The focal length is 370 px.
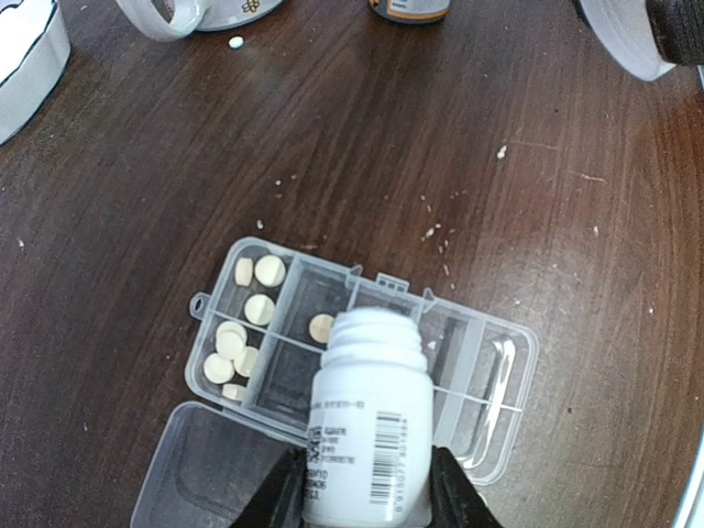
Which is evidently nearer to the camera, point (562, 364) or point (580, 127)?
point (562, 364)

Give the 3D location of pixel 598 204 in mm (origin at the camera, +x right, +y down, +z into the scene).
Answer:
(129, -39, 171)

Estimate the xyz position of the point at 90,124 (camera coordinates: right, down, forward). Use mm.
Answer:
(-164, -91, 170)

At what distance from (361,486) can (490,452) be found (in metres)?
0.09

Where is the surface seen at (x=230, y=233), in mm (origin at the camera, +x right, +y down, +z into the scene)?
(-59, -19, 158)

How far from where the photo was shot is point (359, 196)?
16.5 centimetres

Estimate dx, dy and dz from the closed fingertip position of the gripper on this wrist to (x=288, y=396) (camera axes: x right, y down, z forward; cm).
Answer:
(-3.0, -0.4, 4.8)

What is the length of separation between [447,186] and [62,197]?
0.686ft

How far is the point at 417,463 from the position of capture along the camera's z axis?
77 mm

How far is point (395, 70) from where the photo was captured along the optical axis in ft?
0.60

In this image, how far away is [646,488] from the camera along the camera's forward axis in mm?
135

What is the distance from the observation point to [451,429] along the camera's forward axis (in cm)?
14.0

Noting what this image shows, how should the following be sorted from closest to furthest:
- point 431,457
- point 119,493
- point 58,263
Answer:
point 431,457, point 119,493, point 58,263

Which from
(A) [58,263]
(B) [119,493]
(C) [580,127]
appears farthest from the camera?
(C) [580,127]

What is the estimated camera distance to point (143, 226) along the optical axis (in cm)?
15.7

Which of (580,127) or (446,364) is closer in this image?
(446,364)

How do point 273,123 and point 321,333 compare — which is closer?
point 321,333

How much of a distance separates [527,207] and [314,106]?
0.390 feet

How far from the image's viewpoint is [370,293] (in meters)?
0.14

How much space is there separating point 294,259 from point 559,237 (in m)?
0.13

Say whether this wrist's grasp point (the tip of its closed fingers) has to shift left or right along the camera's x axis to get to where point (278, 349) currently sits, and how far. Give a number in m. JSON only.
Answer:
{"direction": "left", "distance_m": 0.035}

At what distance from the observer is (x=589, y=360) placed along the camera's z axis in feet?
0.50

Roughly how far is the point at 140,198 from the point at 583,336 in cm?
22.7

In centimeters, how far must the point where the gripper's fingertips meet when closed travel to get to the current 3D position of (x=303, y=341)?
6.4

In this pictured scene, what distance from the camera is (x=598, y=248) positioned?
0.17 metres

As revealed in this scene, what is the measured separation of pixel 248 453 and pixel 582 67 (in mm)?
301

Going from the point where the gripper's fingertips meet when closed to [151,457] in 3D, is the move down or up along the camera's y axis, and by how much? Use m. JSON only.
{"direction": "down", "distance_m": 0.027}
